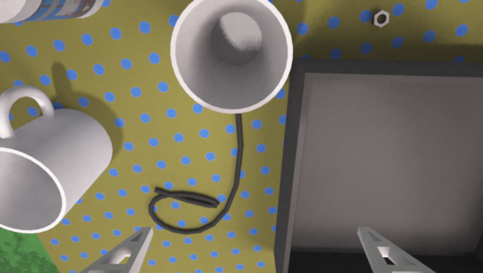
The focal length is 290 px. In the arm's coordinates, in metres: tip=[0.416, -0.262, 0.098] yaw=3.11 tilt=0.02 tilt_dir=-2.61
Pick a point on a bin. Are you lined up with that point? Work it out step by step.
Bin: pixel (381, 164)
Where the gripper would land: (249, 114)
Error right in the image ≈ 0.147 m
Error up in the image ≈ -0.061 m
Image right, in the arm's axes = (cos(yaw), sin(yaw)) = (cos(3.11), sin(3.11)) = (-1.000, 0.032)
Image up, in the arm's axes = (-sin(yaw), cos(yaw)) = (-0.032, -1.000)
Move = error right × image right + error up × image up = 0.147 × (-1.000, 0.032) + (-0.061) × (-0.032, -1.000) = (-0.145, 0.066) m
New position = tip + move = (0.416, -0.262) + (-0.145, 0.066) = (0.271, -0.196) m
Distance to move = √((-0.145)² + 0.066²) = 0.159 m
Lined up (within 0.02 m)? 0.159 ≥ 0.02, so no
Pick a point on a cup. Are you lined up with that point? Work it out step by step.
Cup: pixel (231, 53)
Where the gripper would land: (249, 114)
Error right in the image ≈ -0.017 m
Error up in the image ≈ 0.063 m
Image right, in the arm's axes = (cos(yaw), sin(yaw)) = (cos(3.11), sin(3.11)) = (-1.000, 0.032)
Image up, in the arm's axes = (-sin(yaw), cos(yaw)) = (-0.032, -1.000)
Move = error right × image right + error up × image up = -0.017 × (-1.000, 0.032) + 0.063 × (-0.032, -1.000) = (0.015, -0.064) m
New position = tip + move = (0.416, -0.262) + (0.015, -0.064) = (0.431, -0.326) m
Distance to move = √(0.015² + (-0.064)²) = 0.066 m
Lined up (within 0.02 m)? 0.066 ≥ 0.02, so no
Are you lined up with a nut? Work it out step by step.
Nut: pixel (384, 21)
Where the gripper would land: (249, 114)
Error right in the image ≈ 0.122 m
Error up in the image ≈ 0.089 m
Image right, in the arm's axes = (cos(yaw), sin(yaw)) = (cos(3.11), sin(3.11)) = (-1.000, 0.032)
Image up, in the arm's axes = (-sin(yaw), cos(yaw)) = (-0.032, -1.000)
Move = error right × image right + error up × image up = 0.122 × (-1.000, 0.032) + 0.089 × (-0.032, -1.000) = (-0.125, -0.085) m
New position = tip + move = (0.416, -0.262) + (-0.125, -0.085) = (0.291, -0.347) m
Distance to move = √((-0.125)² + (-0.085)²) = 0.151 m
Lined up (within 0.02 m)? 0.151 ≥ 0.02, so no
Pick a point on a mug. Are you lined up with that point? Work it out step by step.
Mug: pixel (56, 151)
Where the gripper would land: (249, 114)
Error right in the image ≈ -0.165 m
Error up in the image ≈ -0.004 m
Image right, in the arm's axes = (cos(yaw), sin(yaw)) = (cos(3.11), sin(3.11)) = (-1.000, 0.032)
Image up, in the arm's axes = (-sin(yaw), cos(yaw)) = (-0.032, -1.000)
Move = error right × image right + error up × image up = -0.165 × (-1.000, 0.032) + (-0.004) × (-0.032, -1.000) = (0.165, -0.001) m
New position = tip + move = (0.416, -0.262) + (0.165, -0.001) = (0.581, -0.263) m
Distance to move = √(0.165² + (-0.001)²) = 0.165 m
Lined up (within 0.02 m)? 0.165 ≥ 0.02, so no
